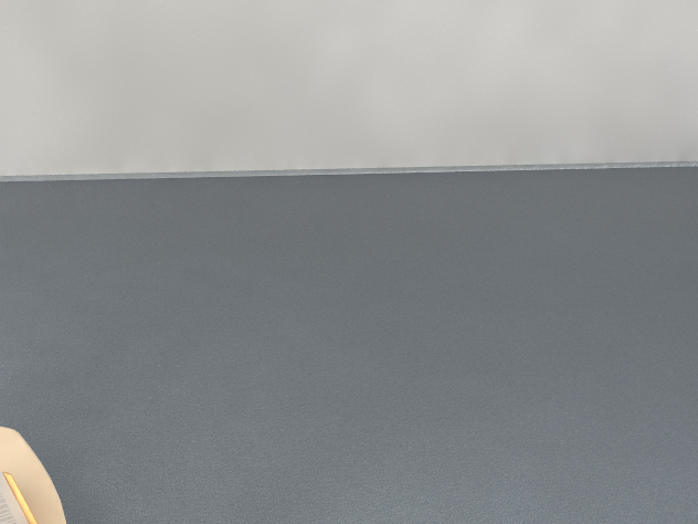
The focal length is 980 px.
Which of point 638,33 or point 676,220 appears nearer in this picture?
point 676,220

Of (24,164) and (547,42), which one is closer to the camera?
(24,164)

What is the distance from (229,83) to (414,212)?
150cm

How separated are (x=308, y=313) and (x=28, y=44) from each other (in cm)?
263

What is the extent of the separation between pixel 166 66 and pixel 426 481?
140 inches

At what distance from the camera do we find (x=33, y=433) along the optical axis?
3.99 meters

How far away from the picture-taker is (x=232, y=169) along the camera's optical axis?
6766 mm

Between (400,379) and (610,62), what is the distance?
3532 mm

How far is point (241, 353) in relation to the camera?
185 inches

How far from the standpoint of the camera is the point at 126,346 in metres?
4.67

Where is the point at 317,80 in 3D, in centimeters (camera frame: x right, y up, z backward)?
(-21, 122, -662)

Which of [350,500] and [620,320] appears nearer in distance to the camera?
[350,500]

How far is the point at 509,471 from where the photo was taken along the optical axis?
4043 mm

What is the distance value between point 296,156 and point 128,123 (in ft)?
3.87

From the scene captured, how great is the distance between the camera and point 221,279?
5371mm

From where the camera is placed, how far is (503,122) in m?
7.09

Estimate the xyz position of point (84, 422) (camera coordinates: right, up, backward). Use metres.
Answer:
(-1.13, -0.68, -4.09)

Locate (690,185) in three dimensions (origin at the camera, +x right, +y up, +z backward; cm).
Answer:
(244, 55, -722)

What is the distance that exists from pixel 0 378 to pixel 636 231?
13.2 ft

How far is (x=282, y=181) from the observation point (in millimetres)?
6732

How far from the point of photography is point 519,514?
381cm

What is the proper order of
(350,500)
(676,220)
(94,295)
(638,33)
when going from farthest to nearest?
(638,33)
(676,220)
(94,295)
(350,500)

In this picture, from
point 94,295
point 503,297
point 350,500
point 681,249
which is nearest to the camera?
point 350,500
